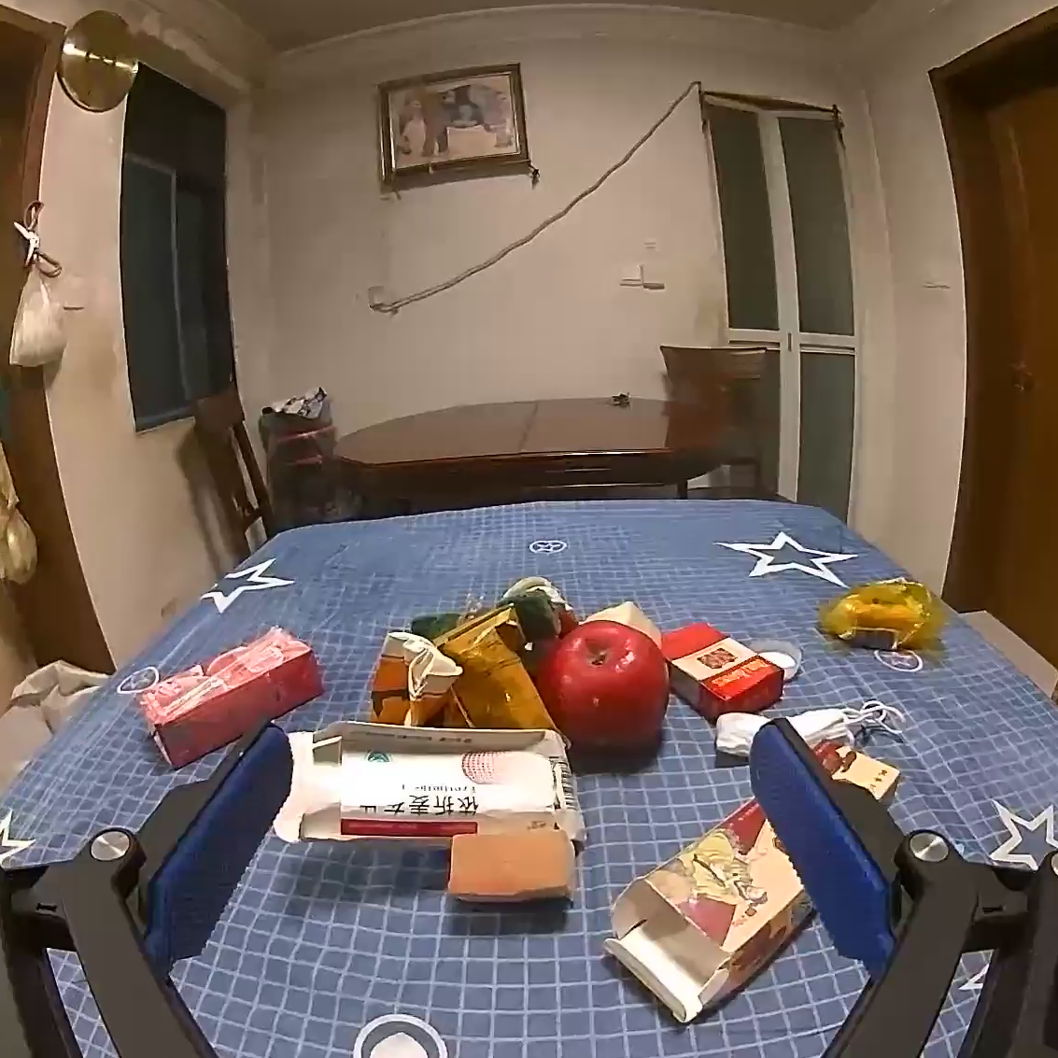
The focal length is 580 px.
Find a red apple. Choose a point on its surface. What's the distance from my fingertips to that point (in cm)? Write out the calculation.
Where the fingertips would meet: at (521, 709), depth ≈ 13.1 cm
Red apple: at (601, 681), depth ≈ 30.9 cm
Forward = object depth − fingertip depth = 30.9 − 13.1 = 17.8 cm
Right of the fingertips ≈ 4.4 cm
Down from the fingertips ≈ 3.2 cm
Distance = √(forward² + right² + down²) = √(17.8² + 4.4² + 3.2²) = 18.6 cm
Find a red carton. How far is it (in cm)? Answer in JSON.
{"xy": [206, 706], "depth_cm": 33.3}
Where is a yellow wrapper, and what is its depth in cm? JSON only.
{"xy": [492, 693], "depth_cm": 30.9}
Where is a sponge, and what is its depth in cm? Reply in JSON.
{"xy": [523, 866], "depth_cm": 22.1}
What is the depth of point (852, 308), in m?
2.001
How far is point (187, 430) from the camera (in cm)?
165.5
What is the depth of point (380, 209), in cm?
198.8
